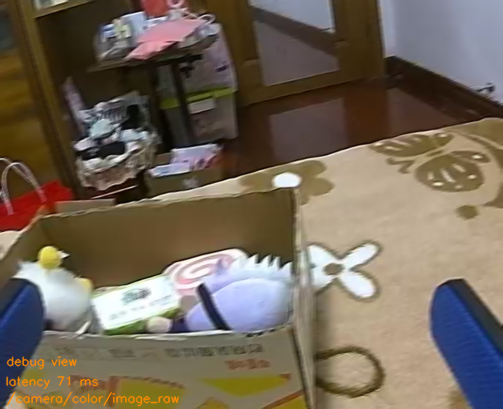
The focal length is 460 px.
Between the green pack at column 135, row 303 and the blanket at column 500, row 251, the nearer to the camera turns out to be the green pack.
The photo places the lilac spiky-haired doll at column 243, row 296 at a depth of 25.7 cm.
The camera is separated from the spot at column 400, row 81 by 221.7 cm.
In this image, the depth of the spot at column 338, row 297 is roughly 39.7 cm.
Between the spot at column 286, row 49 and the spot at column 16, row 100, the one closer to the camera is the spot at column 16, row 100.
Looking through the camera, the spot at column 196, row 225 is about 38.2 cm away.
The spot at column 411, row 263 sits 40.8 cm from the camera.
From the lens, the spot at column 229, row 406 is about 28.8 cm away.
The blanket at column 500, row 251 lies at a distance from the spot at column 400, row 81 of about 201.6 cm.
